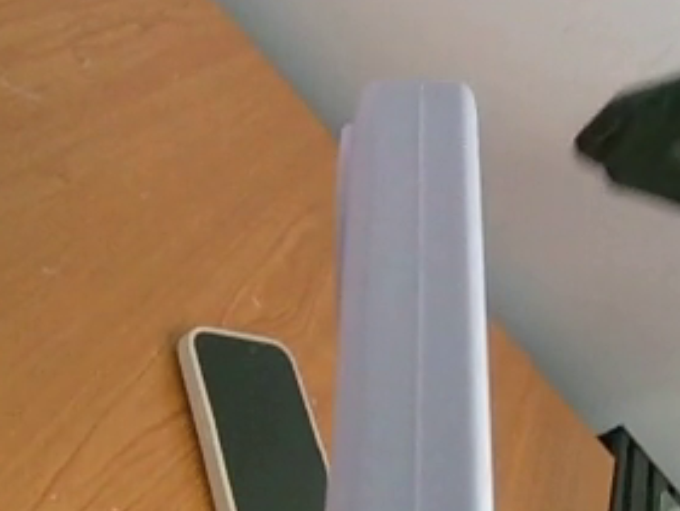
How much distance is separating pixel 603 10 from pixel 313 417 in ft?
1.34

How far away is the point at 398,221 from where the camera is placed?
82mm

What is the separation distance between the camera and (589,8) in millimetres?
730

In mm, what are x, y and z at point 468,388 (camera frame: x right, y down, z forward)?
(10, 10, 71)

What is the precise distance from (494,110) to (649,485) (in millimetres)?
356

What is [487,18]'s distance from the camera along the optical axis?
29.69 inches

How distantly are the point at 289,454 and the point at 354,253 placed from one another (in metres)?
0.42

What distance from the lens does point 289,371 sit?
0.53 m

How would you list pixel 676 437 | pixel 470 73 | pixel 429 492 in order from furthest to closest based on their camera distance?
pixel 676 437 → pixel 470 73 → pixel 429 492

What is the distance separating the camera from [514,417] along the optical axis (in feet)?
2.34

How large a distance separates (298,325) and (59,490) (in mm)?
220

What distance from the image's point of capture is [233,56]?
73.4cm

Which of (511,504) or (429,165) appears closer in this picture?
(429,165)

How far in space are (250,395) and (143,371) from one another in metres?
0.06

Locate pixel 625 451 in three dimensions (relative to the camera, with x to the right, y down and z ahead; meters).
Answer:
(0.253, 0.174, 0.819)

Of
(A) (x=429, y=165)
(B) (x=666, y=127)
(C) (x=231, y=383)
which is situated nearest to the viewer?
(A) (x=429, y=165)

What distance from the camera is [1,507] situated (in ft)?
1.20

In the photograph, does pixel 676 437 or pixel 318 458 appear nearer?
pixel 318 458

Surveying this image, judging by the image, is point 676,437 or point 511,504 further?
point 676,437

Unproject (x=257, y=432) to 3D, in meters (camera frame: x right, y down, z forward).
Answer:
(-0.041, 0.090, 0.479)

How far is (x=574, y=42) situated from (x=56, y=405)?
0.50 m

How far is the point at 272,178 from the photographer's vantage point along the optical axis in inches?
26.30

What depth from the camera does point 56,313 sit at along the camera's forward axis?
17.66 inches
